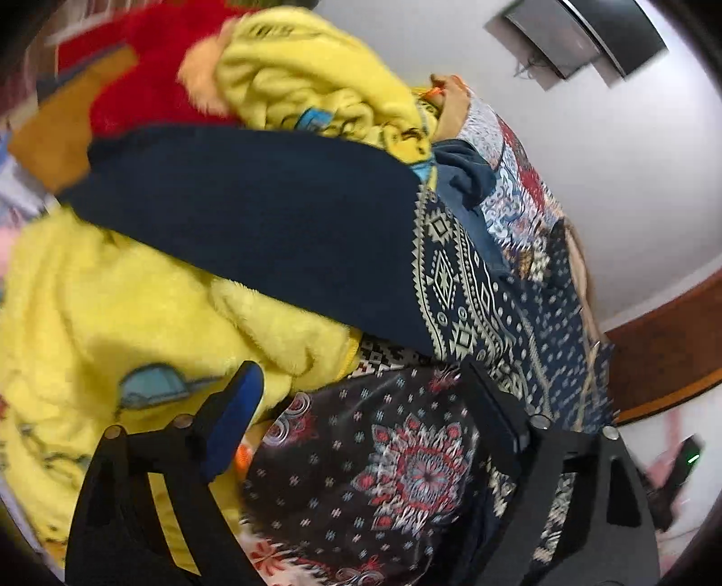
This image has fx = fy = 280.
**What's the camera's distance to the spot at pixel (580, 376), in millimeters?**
308 millimeters or so.

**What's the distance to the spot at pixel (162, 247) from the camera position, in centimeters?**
12.7 centimeters, roughly.

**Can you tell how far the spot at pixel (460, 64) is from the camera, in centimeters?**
It's 85.0 centimeters away.

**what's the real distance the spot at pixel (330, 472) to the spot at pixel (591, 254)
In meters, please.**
Approximately 1.948 meters.

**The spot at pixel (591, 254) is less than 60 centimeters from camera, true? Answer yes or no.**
no

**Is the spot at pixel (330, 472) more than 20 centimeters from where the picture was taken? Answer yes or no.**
no

